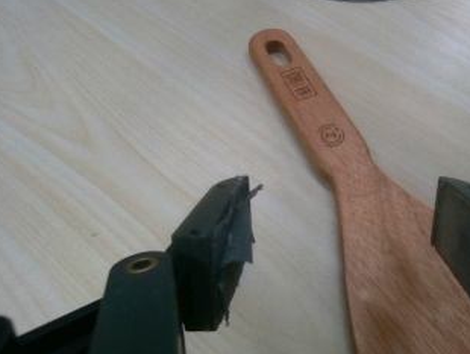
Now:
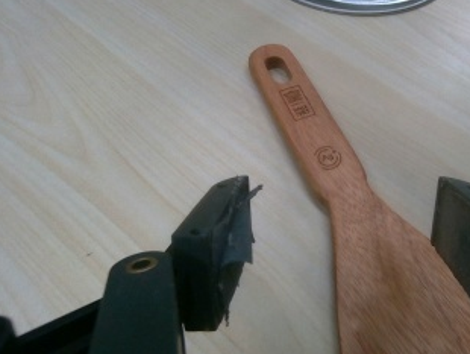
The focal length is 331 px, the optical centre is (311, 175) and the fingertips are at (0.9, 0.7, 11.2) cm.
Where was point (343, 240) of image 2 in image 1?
[349, 214]
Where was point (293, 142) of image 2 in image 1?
[296, 121]
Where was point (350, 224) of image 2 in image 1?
[356, 198]
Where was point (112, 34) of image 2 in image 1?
[112, 23]
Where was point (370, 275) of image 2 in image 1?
[377, 247]
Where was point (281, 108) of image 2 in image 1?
[282, 89]
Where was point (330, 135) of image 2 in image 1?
[332, 113]
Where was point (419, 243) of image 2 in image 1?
[424, 215]
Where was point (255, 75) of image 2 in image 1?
[255, 58]
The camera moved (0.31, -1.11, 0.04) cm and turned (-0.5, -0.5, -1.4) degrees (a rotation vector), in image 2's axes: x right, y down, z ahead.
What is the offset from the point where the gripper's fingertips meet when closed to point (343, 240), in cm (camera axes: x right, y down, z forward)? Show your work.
Same point in image 1: (349, 214)
Lens distortion: small
Corrected for the turn = (349, 214) rotated by (0.5, 0.5, 1.4) degrees = (351, 212)
Disparity in y = 212 − 240 = -28 px
Pixels from centre = 212 − 175 = 37 px
Depth = (focal length × move down − pixels from centre × move ahead) ÷ disparity = (331 × (-1.11) − 37 × 0.04) ÷ (-28) = (-367.41 − 1.48) ÷ (-28) = -368.89 ÷ (-28) = 13.2 cm
Right of the camera = (x − centre x) × depth ÷ focal length = (343 − 311) × 13.2 ÷ 331 = 1.3 cm
Down from the camera = (y − centre y) × depth ÷ focal length = (240 − 175) × 13.2 ÷ 331 = 2.6 cm
From the fingertips = (right, down, depth) − fingertips = (1.3, 2.6, 13.2) − (0.9, 0.7, 11.2) = (0.4, 1.9, 2.0) cm
Is that point where the fingertips would close? no
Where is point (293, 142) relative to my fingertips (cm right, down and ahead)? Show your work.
Same point in image 1: (296, 121)
Lens distortion: small
Corrected for the turn = (296, 121) rotated by (0.5, 0.5, 1.4) degrees = (300, 118)
Disparity in y = 118 − 142 = -24 px
Pixels from centre = 118 − 175 = -57 px
Depth = (focal length × move down − pixels from centre × move ahead) ÷ disparity = (331 × (-1.11) − (-57) × 0.04) ÷ (-24) = (-367.41 − (-2.28)) ÷ (-24) = -365.13 ÷ (-24) = 15.2 cm
Right of the camera = (x − centre x) × depth ÷ focal length = (293 − 311) × 15.2 ÷ 331 = -0.8 cm
Down from the camera = (y − centre y) × depth ÷ focal length = (142 − 175) × 15.2 ÷ 331 = -1.5 cm
From the fingertips = (right, down, depth) − fingertips = (-0.8, -1.5, 15.2) − (0.9, 0.7, 11.2) = (-1.7, -2.2, 4.0) cm
Is that point where the fingertips would close? no
